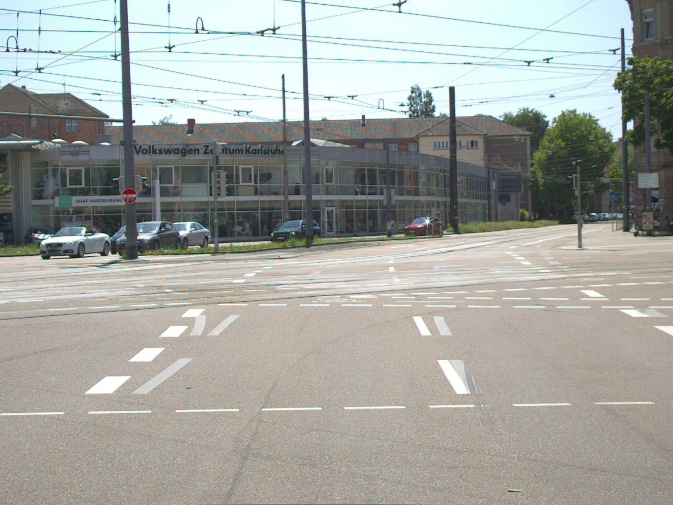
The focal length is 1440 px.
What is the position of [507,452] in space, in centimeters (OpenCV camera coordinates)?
(114, 133, 965)

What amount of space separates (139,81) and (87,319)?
3526cm

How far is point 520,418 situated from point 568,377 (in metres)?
3.12

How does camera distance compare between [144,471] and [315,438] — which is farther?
[315,438]

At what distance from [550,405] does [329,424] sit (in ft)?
7.17

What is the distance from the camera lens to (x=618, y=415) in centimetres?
1165

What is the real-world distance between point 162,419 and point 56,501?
3476 millimetres

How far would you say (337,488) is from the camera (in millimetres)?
8408

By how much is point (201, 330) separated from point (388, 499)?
1174cm

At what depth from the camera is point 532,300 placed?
2518cm

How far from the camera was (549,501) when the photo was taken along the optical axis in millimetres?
7973

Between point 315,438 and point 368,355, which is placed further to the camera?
point 368,355

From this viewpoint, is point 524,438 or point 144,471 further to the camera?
point 524,438

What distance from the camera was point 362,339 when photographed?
60.7ft

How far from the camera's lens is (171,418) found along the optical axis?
11480 millimetres

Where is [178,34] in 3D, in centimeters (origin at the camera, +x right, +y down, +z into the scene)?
(-335, -459, 3050)

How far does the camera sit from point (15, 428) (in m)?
11.0

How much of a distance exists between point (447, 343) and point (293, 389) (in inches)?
192

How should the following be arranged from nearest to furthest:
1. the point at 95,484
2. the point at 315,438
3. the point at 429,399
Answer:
1. the point at 95,484
2. the point at 315,438
3. the point at 429,399

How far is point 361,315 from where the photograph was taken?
867 inches

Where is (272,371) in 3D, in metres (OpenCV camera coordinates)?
(-0.66, 1.22, 14.89)

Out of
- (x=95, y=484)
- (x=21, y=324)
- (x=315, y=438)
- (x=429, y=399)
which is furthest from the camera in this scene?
(x=21, y=324)

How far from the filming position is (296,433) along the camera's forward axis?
10.6m
